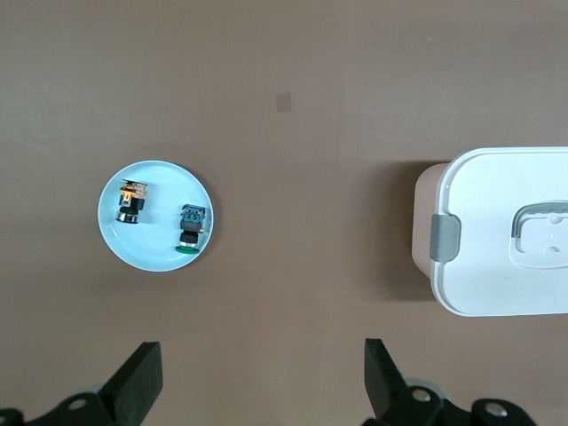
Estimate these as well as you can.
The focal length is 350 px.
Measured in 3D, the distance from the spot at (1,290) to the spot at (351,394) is 0.65 m.
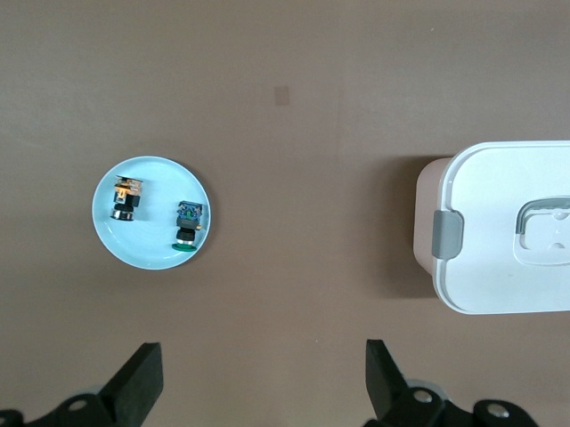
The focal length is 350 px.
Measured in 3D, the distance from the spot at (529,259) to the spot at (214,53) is 0.54 m.
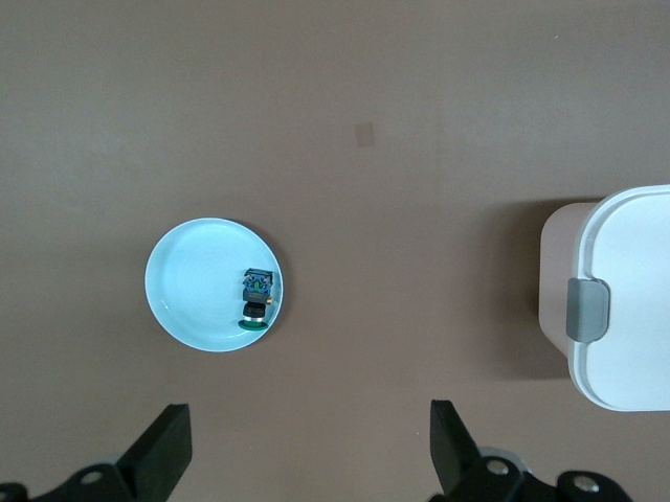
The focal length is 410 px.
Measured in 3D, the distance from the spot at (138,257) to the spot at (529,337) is 0.55 m.
